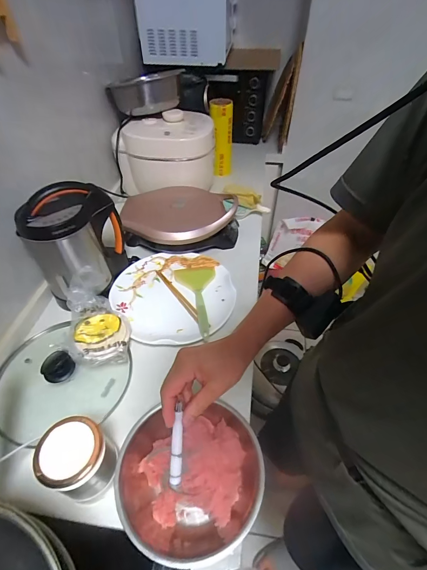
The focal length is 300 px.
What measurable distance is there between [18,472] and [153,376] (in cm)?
28.2

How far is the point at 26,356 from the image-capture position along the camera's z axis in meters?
0.666

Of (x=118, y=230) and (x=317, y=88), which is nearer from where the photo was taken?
(x=118, y=230)

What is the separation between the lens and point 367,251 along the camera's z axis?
442mm

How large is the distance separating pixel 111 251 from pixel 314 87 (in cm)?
115.6

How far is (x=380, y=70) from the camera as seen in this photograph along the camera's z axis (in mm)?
1378

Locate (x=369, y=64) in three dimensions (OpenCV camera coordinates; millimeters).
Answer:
(702, -991, 1350)

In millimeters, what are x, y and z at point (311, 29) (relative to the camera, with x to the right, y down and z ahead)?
(367, -960, 1131)

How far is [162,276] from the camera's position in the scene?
865 mm

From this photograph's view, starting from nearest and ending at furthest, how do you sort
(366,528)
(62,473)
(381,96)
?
(366,528), (62,473), (381,96)

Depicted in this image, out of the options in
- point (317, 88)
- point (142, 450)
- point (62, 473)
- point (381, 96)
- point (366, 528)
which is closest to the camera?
point (366, 528)

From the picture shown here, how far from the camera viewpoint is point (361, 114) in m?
1.502

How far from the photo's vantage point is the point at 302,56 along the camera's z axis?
119.4cm

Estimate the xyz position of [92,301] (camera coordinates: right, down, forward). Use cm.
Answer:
(-27.9, 3.8, 69.4)

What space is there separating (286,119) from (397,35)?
589 millimetres

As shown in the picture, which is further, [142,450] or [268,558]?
[268,558]

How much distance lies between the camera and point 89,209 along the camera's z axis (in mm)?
669

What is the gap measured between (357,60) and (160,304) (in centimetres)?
138.6

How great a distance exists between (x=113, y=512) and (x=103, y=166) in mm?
1090

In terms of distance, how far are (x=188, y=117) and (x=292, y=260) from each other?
0.893 meters

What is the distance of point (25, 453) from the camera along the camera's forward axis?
545 mm

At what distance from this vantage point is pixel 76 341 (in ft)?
2.088

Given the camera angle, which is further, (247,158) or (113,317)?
(247,158)
